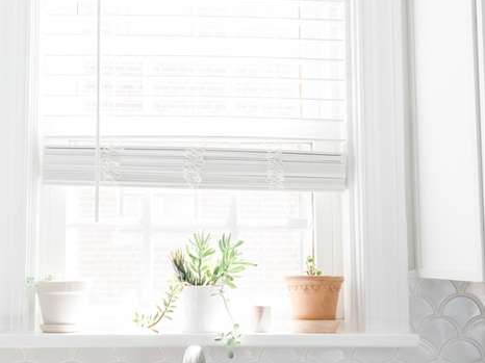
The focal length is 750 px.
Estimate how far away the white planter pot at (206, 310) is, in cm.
167.5
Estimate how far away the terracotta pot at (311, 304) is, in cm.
170.6
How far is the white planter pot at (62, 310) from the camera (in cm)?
165.5
